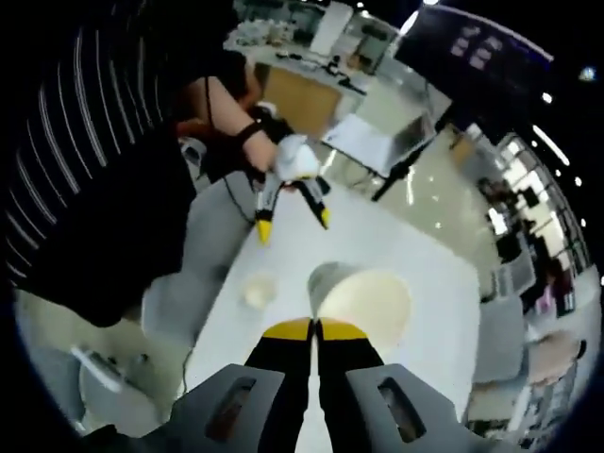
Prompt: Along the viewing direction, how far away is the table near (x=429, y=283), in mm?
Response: about 704 mm

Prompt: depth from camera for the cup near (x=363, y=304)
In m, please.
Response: about 0.122 m

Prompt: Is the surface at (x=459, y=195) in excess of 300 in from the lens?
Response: no

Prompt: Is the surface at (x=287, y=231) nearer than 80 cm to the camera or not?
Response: yes

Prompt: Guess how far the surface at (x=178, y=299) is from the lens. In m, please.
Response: about 0.345 m

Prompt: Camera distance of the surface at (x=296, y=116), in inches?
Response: about 74.6 in

